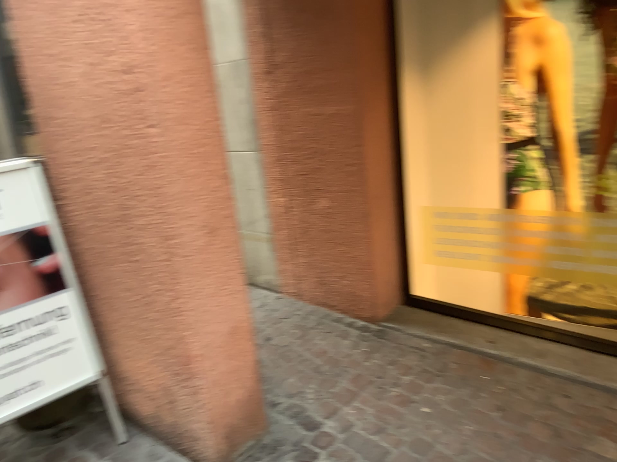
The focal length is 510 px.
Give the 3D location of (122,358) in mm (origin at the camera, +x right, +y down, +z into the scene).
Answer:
(-679, 480, 1925)

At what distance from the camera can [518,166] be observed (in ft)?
9.79

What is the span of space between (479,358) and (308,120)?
1.42 meters

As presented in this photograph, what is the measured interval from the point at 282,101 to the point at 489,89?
1.24 meters

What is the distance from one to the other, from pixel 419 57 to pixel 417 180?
0.78 meters

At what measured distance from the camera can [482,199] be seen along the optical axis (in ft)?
10.6

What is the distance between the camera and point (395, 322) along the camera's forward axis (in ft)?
8.90

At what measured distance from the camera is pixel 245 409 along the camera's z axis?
6.55ft

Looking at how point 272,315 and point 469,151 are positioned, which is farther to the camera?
point 469,151

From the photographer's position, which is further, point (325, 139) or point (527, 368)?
point (325, 139)

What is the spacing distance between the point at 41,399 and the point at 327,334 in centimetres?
136

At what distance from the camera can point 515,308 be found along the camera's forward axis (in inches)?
122

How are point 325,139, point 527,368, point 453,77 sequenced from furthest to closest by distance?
1. point 453,77
2. point 325,139
3. point 527,368

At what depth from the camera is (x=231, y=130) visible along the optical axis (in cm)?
296

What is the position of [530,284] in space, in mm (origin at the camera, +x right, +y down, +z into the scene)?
(1388, 323, 3123)

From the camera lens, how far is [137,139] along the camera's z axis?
5.05 feet

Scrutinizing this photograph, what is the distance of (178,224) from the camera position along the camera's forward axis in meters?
1.67

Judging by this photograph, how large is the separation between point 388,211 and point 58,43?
2.16 m

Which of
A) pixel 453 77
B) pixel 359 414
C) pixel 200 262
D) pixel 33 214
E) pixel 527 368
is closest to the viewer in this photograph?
pixel 200 262

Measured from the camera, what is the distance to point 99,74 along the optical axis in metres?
1.52

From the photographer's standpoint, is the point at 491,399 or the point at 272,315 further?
the point at 272,315

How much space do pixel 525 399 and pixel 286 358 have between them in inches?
42.4

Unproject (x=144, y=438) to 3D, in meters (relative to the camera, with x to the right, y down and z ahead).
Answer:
(-0.63, 0.82, 2.03)
